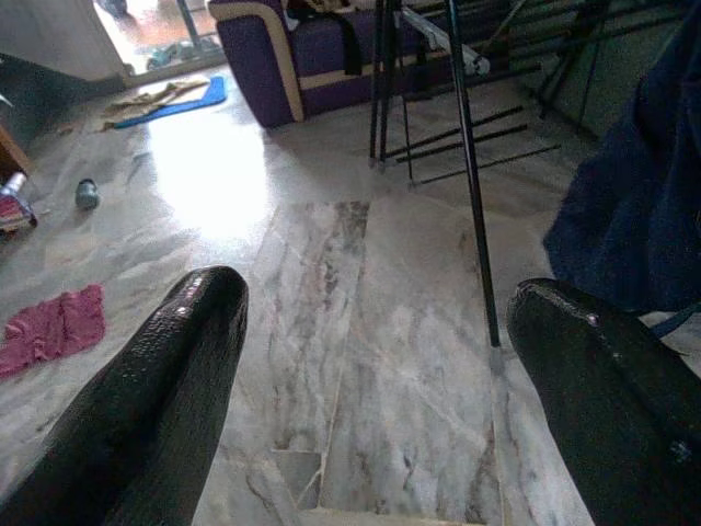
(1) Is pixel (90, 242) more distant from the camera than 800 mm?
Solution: Yes.
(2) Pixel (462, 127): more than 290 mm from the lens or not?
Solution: Yes.
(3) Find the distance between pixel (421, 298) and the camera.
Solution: 1024 mm.
